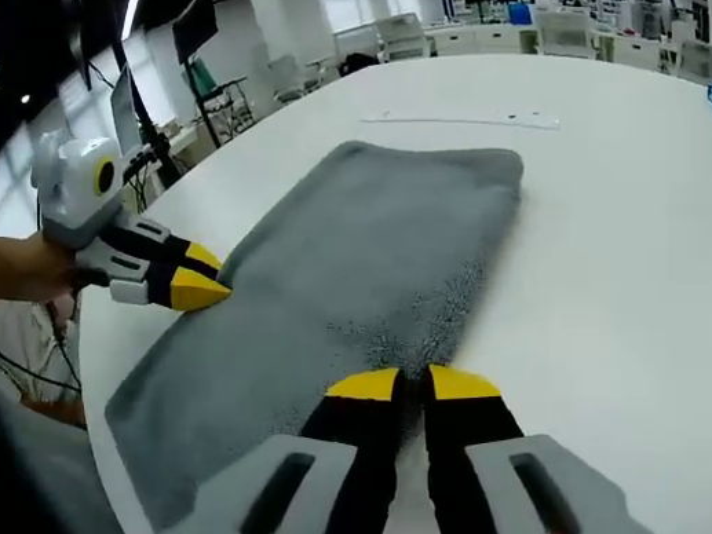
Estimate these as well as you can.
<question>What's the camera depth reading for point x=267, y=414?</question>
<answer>about 5.2in</answer>
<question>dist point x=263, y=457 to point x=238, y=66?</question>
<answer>about 200.6in</answer>
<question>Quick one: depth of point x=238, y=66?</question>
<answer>about 140.5in</answer>
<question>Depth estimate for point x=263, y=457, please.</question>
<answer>about 2.3in</answer>
